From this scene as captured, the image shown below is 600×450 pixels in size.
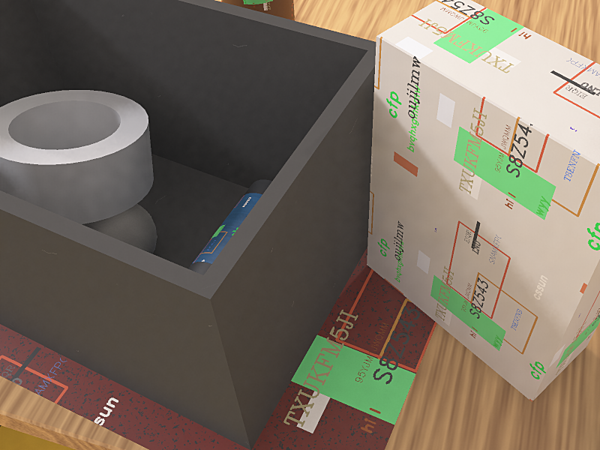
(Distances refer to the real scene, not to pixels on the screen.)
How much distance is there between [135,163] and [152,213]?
87 millimetres

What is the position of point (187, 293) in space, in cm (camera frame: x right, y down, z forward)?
(-5.0, 3.1, 30.5)

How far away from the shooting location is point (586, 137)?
0.303 meters

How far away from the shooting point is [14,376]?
18.54 inches

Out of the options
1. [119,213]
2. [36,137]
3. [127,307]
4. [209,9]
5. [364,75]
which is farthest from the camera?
[36,137]

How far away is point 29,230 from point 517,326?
0.277 meters

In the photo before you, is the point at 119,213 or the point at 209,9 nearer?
the point at 209,9

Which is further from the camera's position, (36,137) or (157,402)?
(36,137)

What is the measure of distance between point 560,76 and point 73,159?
297 mm

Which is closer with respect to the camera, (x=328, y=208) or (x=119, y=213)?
(x=328, y=208)

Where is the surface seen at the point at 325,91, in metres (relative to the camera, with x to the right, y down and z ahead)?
(0.017, -0.087, 0.447)

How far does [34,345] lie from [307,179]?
0.835 feet

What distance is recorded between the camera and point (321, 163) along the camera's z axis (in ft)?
1.212

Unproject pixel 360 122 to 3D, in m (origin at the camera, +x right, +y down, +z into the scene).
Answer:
(0.036, -0.061, 0.408)

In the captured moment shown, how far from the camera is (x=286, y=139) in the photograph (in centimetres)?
50.0

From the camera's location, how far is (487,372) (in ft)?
1.495

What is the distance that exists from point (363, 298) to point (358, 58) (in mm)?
175

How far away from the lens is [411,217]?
431 millimetres

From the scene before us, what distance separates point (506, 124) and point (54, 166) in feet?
0.919

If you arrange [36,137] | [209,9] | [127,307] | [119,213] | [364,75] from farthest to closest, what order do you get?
[36,137], [119,213], [209,9], [364,75], [127,307]

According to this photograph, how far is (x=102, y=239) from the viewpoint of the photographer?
323 millimetres

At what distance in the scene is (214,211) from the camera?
55.4cm

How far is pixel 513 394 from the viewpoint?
1.458 feet
